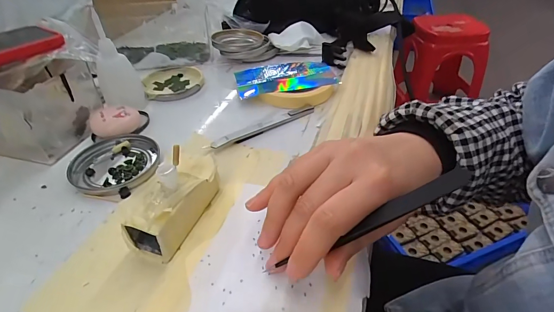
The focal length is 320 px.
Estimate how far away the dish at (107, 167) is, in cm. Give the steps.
Endpoints: (77, 189), (155, 141)
Real size ≈ 8.8 cm
Size in the image = sqrt((155 - 77)^2 + (189 - 141)^2) = 92 px
Depth = focal length * real size / size in the image = 320 * 8.8 / 92 = 30.6 cm
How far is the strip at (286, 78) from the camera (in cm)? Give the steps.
Endpoints: (236, 85), (333, 70)
Real size ≈ 12.7 cm
Size in the image = sqrt((333 - 236)^2 + (85 - 70)^2) = 98 px
Depth = focal length * real size / size in the image = 320 * 12.7 / 98 = 41.5 cm
